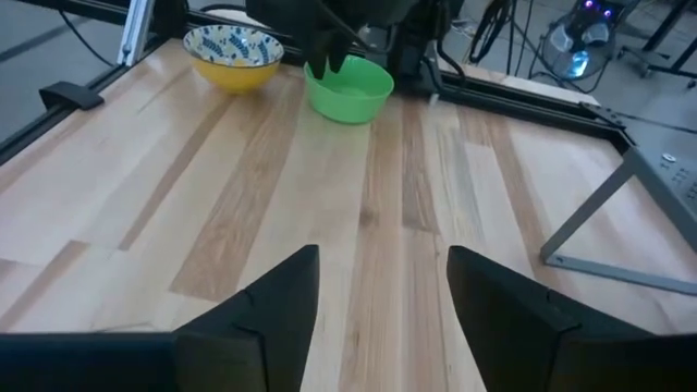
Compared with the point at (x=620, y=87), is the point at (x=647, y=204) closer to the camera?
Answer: yes
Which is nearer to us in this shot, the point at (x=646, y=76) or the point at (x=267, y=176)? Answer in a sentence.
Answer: Between the point at (x=646, y=76) and the point at (x=267, y=176), the lens is nearest to the point at (x=267, y=176).
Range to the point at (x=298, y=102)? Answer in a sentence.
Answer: The image puts the point at (x=298, y=102) at a depth of 0.473 m.
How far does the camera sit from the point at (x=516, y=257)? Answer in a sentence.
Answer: The point at (x=516, y=257) has a depth from the camera of 0.351 m.
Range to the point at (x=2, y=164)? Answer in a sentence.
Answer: Measured from the camera, the point at (x=2, y=164) is 0.307 m away.
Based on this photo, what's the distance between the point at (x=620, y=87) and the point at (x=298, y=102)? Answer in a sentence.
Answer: The Euclidean distance from the point at (x=620, y=87) to the point at (x=298, y=102) measures 3.778 m.
